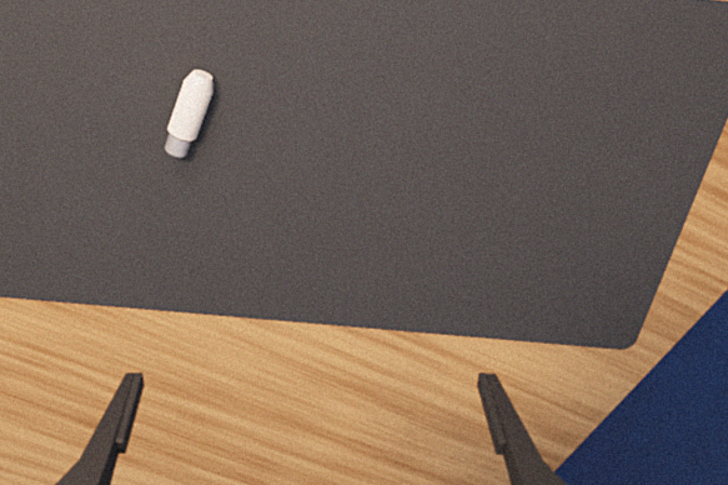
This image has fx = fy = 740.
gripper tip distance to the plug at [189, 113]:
26 cm
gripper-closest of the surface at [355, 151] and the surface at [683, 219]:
the surface at [355, 151]
